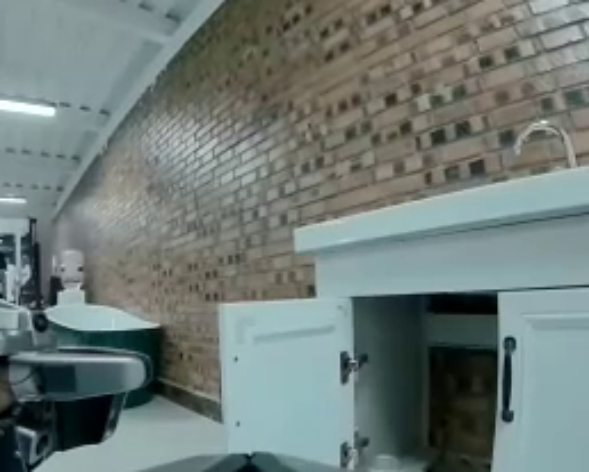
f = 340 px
How far back from the lens is the surface at (240, 194)?
The depth is 1.7m.
For the log: distance between the surface at (448, 224) and the surface at (224, 174)?
That's roughly 1.4m.
Who's closer to the camera, the surface at (170, 51) or the surface at (448, 224)?
That's the surface at (448, 224).
please estimate depth for the surface at (154, 151)
About 2.4m from the camera.
Am I right that the surface at (147, 121) is closer to the camera than the surface at (224, 174), or not? Yes or no?
No
What's the distance from my viewpoint to the surface at (418, 119)?
Somewhere near 1.1m.
